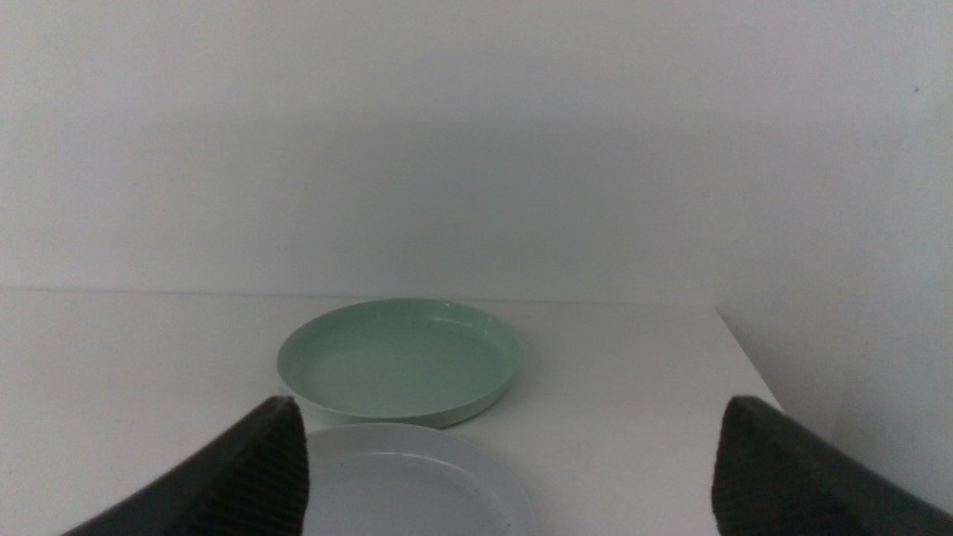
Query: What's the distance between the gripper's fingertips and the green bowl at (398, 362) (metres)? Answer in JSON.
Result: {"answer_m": 0.433}
